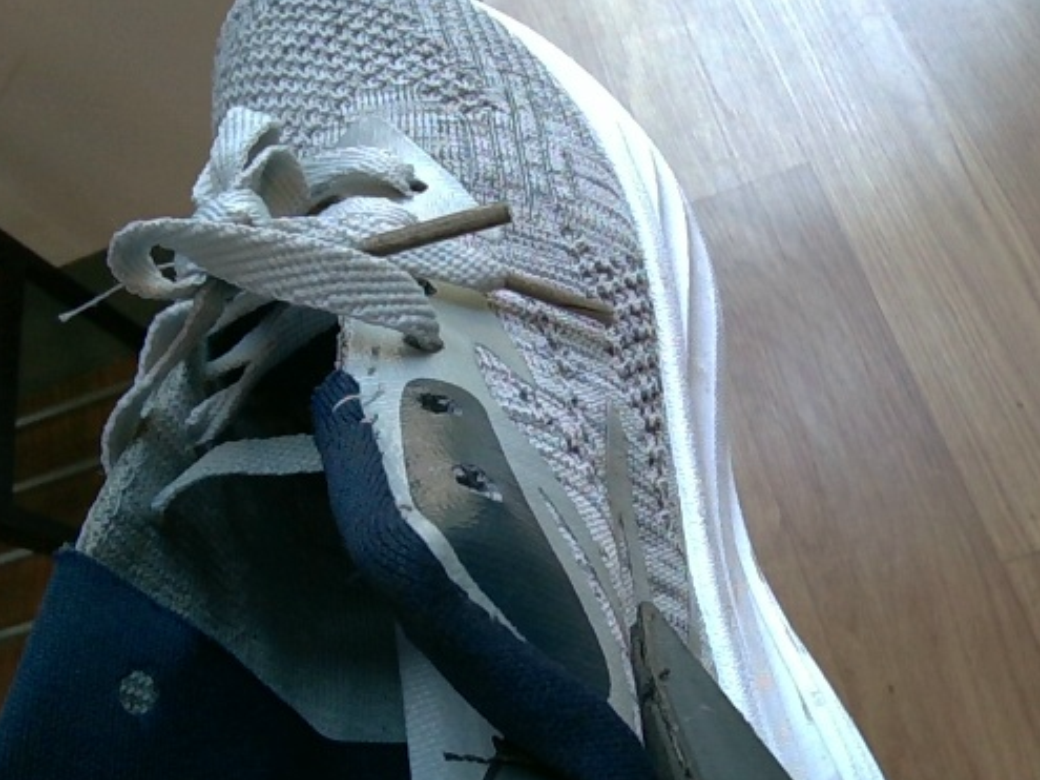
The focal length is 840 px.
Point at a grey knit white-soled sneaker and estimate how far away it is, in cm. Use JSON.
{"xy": [427, 539], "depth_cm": 7.4}
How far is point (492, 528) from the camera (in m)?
0.080
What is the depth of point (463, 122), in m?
0.151
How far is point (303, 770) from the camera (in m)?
0.125
